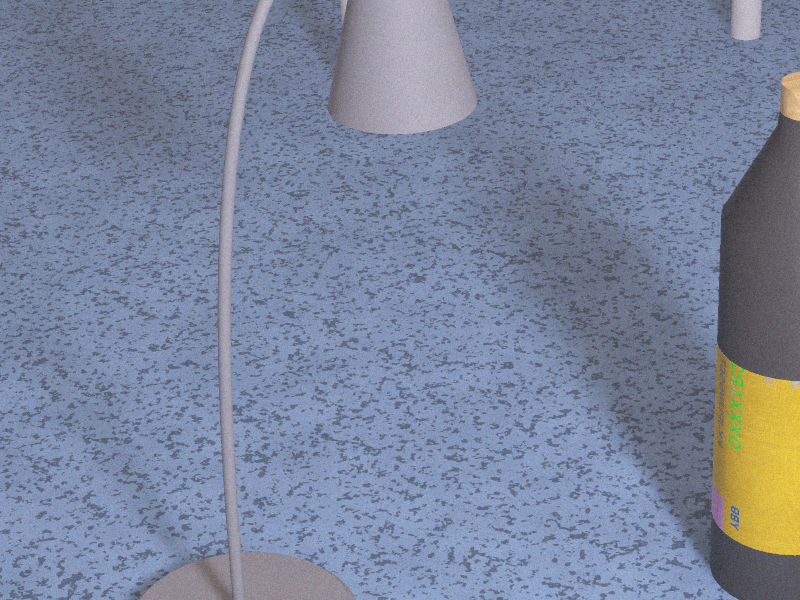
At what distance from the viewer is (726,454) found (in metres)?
1.17

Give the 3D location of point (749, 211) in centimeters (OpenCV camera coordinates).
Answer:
(18.6, -4.7, 109.4)

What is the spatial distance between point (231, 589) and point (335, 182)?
1.930 feet

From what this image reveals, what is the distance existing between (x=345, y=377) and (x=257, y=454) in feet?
0.36

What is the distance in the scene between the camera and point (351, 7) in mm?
1101

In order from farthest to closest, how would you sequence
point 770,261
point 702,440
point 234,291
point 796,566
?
point 234,291 > point 702,440 > point 796,566 > point 770,261

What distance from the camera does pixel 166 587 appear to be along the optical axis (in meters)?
1.21

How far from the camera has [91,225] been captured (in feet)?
5.49

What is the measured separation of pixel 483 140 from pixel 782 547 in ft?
2.27

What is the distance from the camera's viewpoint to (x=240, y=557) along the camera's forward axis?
1157mm

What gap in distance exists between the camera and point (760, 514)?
1.16 m

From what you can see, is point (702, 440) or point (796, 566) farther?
point (702, 440)

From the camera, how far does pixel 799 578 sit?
1.18 meters

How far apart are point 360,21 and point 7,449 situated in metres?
0.45

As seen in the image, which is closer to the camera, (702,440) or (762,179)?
(762,179)

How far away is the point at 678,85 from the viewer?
1.87m

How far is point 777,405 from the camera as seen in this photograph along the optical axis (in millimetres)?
1125

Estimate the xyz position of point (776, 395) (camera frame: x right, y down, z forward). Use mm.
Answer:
(205, 52, 1122)

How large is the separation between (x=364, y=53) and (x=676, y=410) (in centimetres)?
40.8

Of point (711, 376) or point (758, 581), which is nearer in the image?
point (758, 581)

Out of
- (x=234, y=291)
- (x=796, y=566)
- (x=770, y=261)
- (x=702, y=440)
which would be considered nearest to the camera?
(x=770, y=261)

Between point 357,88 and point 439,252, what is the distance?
50.7 cm

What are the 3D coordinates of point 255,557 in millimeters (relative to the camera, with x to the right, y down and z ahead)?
(-86, 154, 1229)
